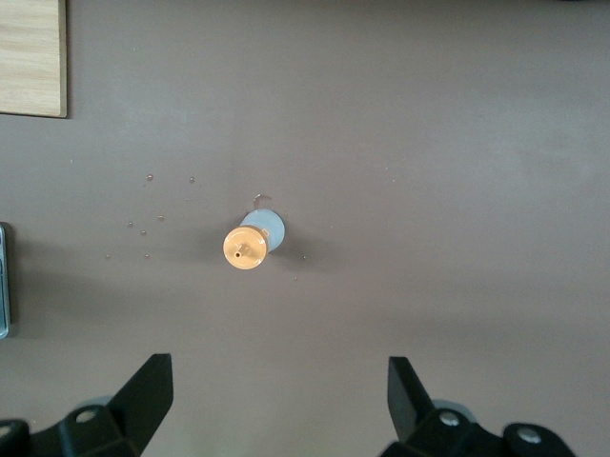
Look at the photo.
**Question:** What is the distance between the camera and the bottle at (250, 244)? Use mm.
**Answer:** 448 mm

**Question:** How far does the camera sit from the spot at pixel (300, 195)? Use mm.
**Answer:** 598 mm

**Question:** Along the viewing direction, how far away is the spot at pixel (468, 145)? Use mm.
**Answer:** 580 mm

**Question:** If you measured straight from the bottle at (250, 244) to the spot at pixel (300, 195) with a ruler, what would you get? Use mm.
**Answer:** 177 mm

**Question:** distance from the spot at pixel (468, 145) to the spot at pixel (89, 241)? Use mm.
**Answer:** 642 mm

